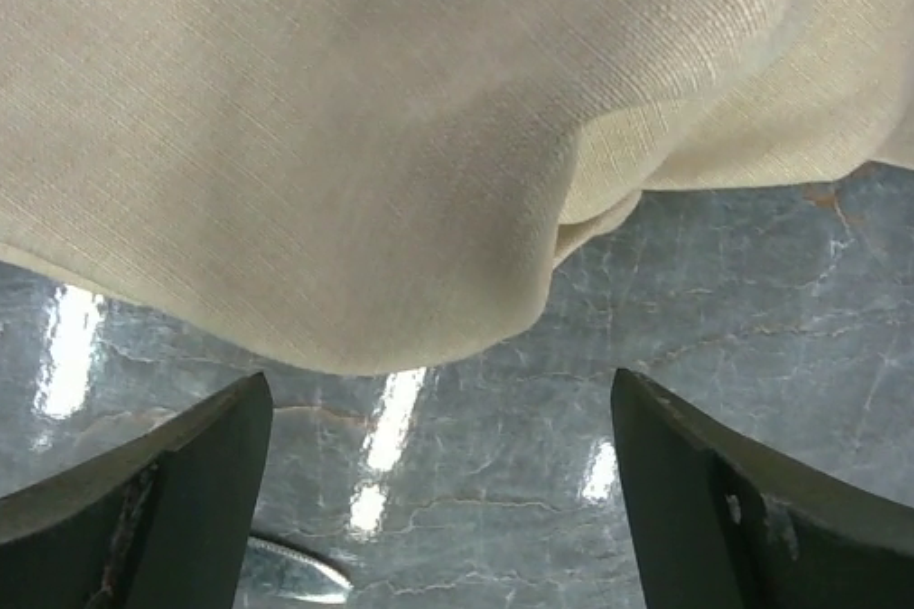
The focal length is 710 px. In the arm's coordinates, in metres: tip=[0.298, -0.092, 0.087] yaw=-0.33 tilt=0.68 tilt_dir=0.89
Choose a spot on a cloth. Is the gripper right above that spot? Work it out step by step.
Cloth: at (522, 74)
Spot straight below the gripper: (417, 362)
Gap right in the image ≈ 0.012 m
Gap up in the image ≈ 0.063 m
Image right, in the arm's axes = (cos(yaw), sin(yaw)) = (cos(-0.33), sin(-0.33)) = (0.946, -0.324)
Image up, in the arm's axes = (-sin(yaw), cos(yaw)) = (0.324, 0.946)
Move = gap right × image right + gap up × image up = 0.012 × (0.946, -0.324) + 0.063 × (0.324, 0.946) = (0.032, 0.056) m
Goal = tip + move = (0.298, -0.092) + (0.032, 0.056) = (0.330, -0.036) m
Length of the move = √(0.032² + 0.056²) = 0.064 m
Lined up (within 0.02 m)? 0.064 ≥ 0.02, so no
